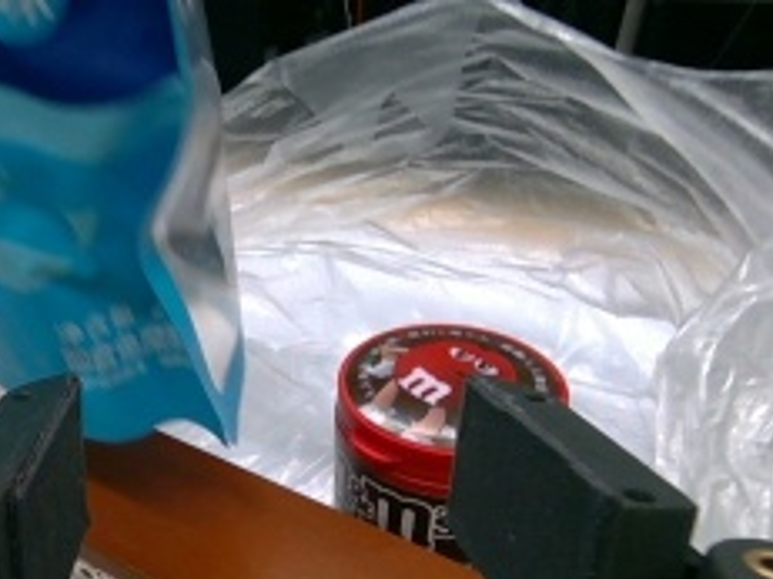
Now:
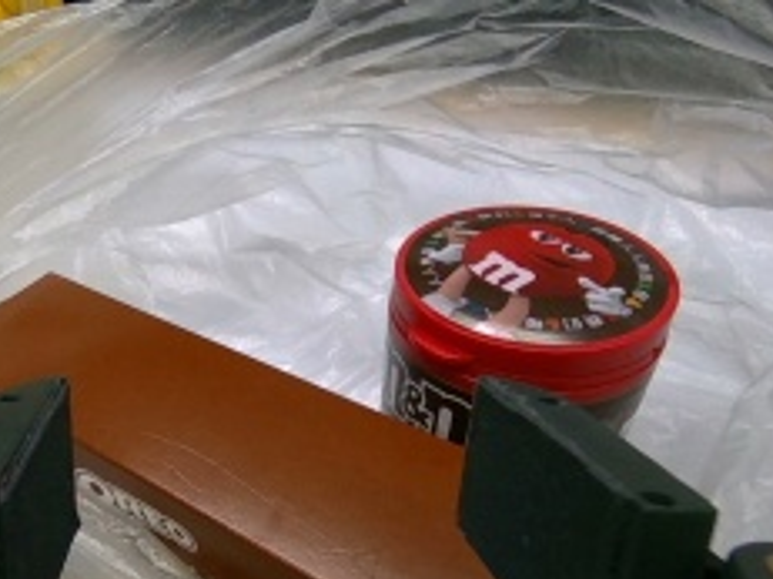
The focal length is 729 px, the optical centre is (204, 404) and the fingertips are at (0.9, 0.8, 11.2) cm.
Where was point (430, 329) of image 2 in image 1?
[365, 435]
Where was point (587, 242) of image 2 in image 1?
[495, 358]
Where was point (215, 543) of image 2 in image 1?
out of view
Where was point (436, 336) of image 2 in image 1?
[371, 441]
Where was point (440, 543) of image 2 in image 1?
out of view
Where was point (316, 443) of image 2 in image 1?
[272, 532]
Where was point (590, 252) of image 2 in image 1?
[497, 367]
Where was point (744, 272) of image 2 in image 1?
[647, 369]
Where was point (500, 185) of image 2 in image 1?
[440, 292]
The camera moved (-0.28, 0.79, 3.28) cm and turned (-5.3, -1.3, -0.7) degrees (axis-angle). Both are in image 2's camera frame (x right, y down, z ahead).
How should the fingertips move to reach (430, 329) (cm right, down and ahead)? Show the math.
In image 1: (365, 435)
Lens distortion: small
With the camera's turn undone = (365, 435) rotated by (5.3, 1.3, 0.7) degrees = (383, 370)
Disparity in x = 383 - 430 = -47 px
Pixels from centre = 383 - 204 = 179 px
Depth = (focal length * move right - pixels from centre * move ahead) / disparity = (729 * (-0.28) - 179 * 3.28) / (-47) = (-204.12 - 587.12) / (-47) = -791.24 / (-47) = 16.8 cm
Right of the camera = (x - centre x) * depth / focal length = (430 - 204) * 16.8 / 729 = 5.2 cm
Down from the camera = (y - centre y) * depth / focal length = (329 - 404) * 16.8 / 729 = -1.7 cm
Offset = (right, down, depth) - fingertips = (5.2, -1.7, 16.8) - (0.9, 0.8, 11.2) = (4.3, -2.5, 5.6) cm
Between the fingers? no
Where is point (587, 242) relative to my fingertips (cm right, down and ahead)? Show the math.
In image 1: (495, 358)
Lens distortion: small
With the camera's turn undone = (495, 358) rotated by (5.3, 1.3, 0.7) degrees = (518, 293)
Disparity in x = 518 - 587 = -69 px
Pixels from centre = 518 - 204 = 314 px
Depth = (focal length * move right - pixels from centre * move ahead) / disparity = (729 * (-0.28) - 314 * 3.28) / (-69) = (-204.12 - 1029.92) / (-69) = -1234.04 / (-69) = 17.9 cm
Right of the camera = (x - centre x) * depth / focal length = (587 - 204) * 17.9 / 729 = 9.4 cm
Down from the camera = (y - centre y) * depth / focal length = (242 - 404) * 17.9 / 729 = -4.0 cm
Offset = (right, down, depth) - fingertips = (9.4, -4.0, 17.9) - (0.9, 0.8, 11.2) = (8.5, -4.8, 6.7) cm
Between the fingers? no
